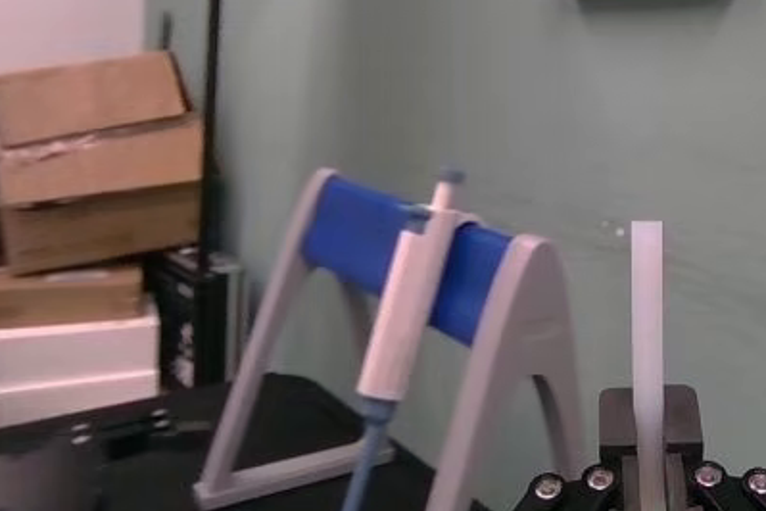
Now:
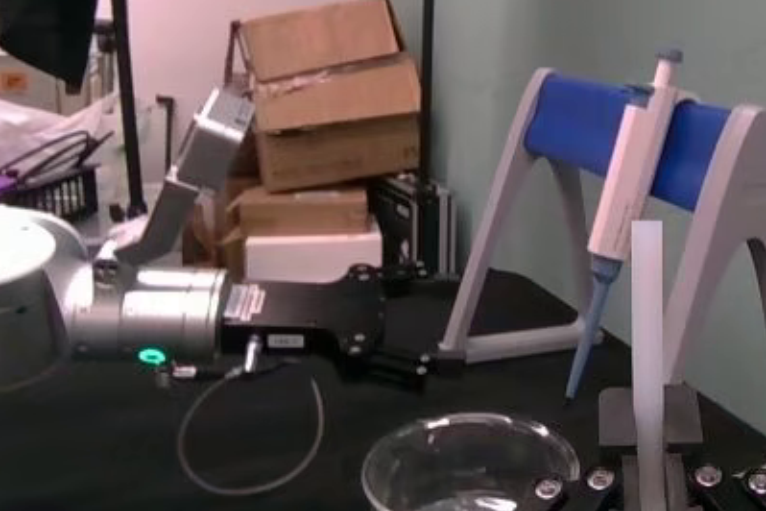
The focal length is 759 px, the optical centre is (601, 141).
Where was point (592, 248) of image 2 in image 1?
[362, 387]
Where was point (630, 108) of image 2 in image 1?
[406, 234]
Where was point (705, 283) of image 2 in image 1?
[482, 430]
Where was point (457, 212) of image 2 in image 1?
[251, 290]
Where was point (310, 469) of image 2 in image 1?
out of view
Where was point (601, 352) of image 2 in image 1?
[392, 473]
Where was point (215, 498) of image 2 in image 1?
out of view
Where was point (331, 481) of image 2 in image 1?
out of view
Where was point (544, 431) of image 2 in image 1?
out of view
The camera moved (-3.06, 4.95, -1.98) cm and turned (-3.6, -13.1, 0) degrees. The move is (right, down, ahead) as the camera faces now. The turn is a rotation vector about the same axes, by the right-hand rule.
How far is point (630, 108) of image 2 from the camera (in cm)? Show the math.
Same point in image 1: (406, 234)
Lens distortion: small
Corrected for the turn = (406, 234) rotated by (3.6, 13.1, 0) degrees = (584, 184)
Shift in y = 184 − 108 = 76 px
Pixels from centre = 184 − 141 = 43 px
Depth = (focal length × move down − pixels from centre × move ahead) ÷ shift = (759 × 4.95 − 43 × (-1.98)) ÷ 76 = (3757.05 − (-85.14)) ÷ 76 = 3842.19 ÷ 76 = 50.6 cm
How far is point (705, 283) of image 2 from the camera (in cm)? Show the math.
Same point in image 1: (482, 430)
Lens distortion: small
Corrected for the turn = (482, 430) rotated by (3.6, 13.1, 0) degrees = (657, 374)
Shift in y = 374 − 283 = 91 px
Pixels from centre = 374 − 141 = 233 px
Depth = (focal length × move down − pixels from centre × move ahead) ÷ shift = (759 × 4.95 − 233 × (-1.98)) ÷ 91 = (3757.05 − (-461.34)) ÷ 91 = 4218.39 ÷ 91 = 46.4 cm
